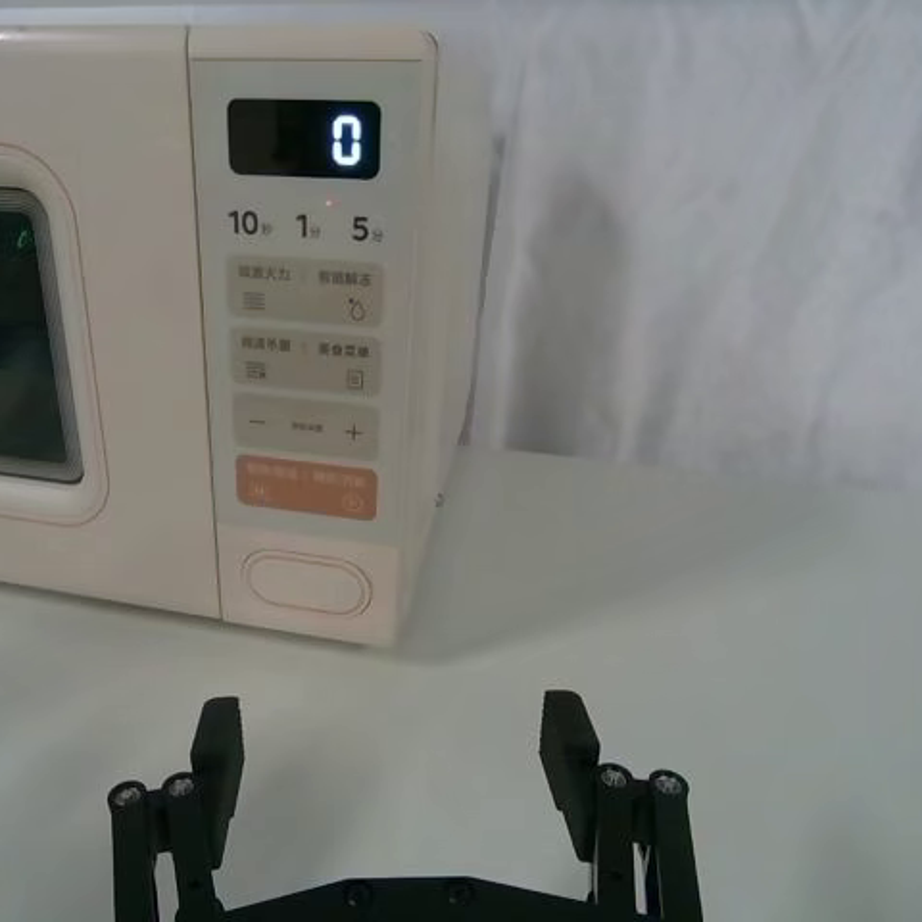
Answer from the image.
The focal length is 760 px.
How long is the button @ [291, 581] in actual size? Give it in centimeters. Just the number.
5.6
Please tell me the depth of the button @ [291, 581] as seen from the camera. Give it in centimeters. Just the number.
32.7
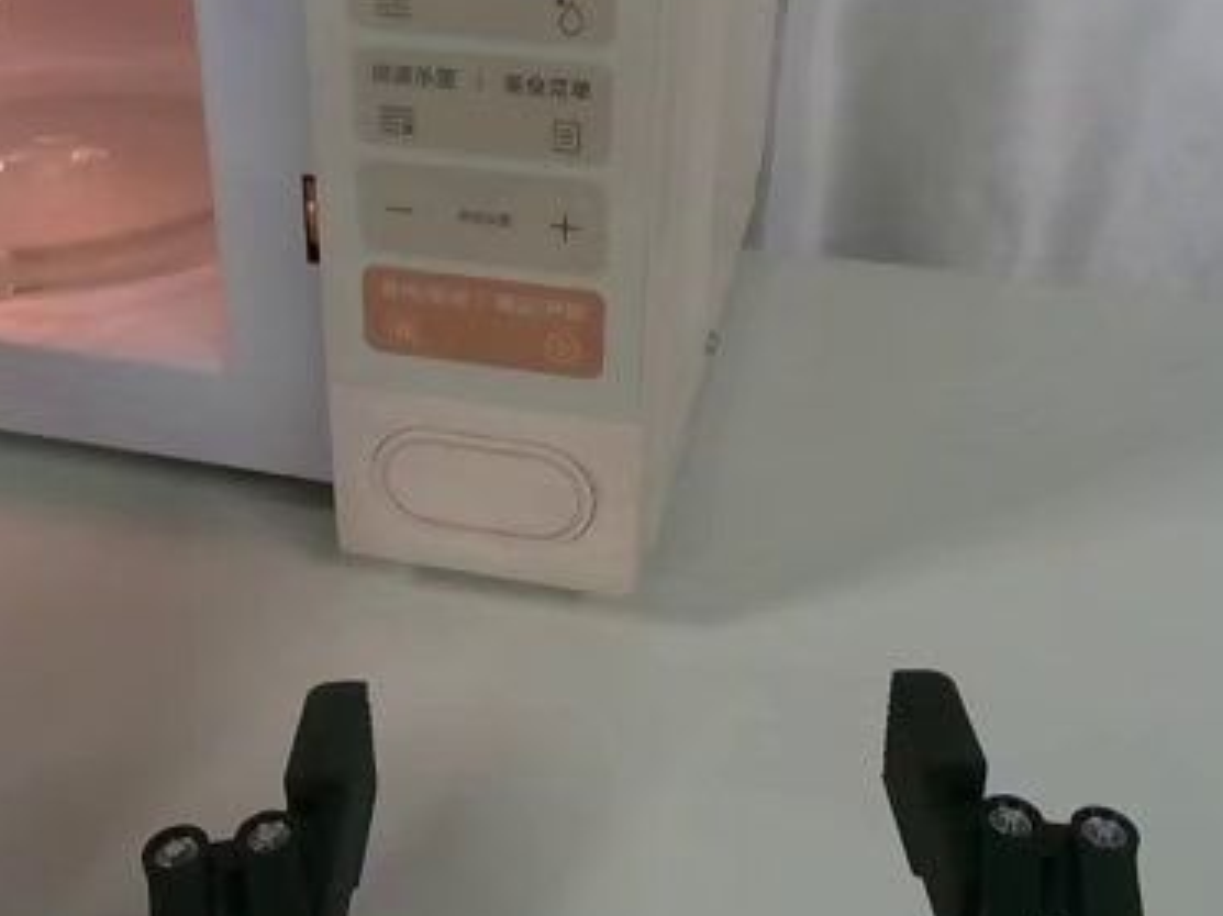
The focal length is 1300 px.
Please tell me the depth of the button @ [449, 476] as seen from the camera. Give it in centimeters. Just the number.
32.6
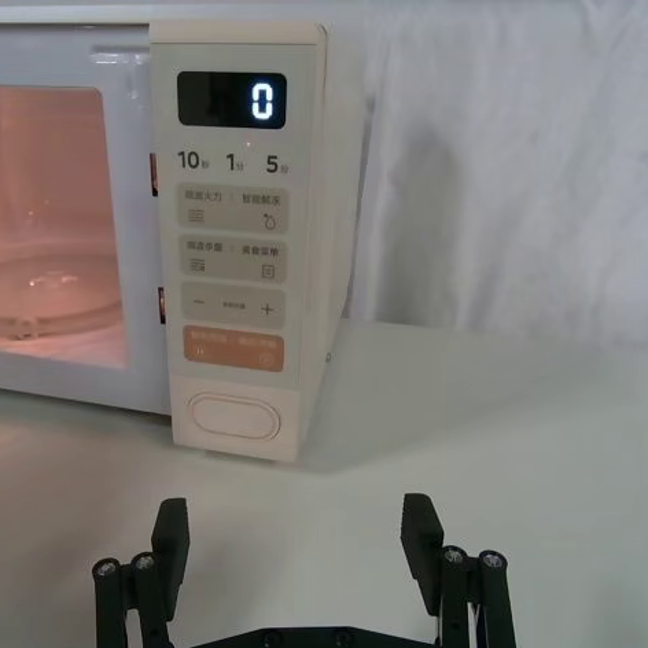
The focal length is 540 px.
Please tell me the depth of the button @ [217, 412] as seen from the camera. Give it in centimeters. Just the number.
32.7
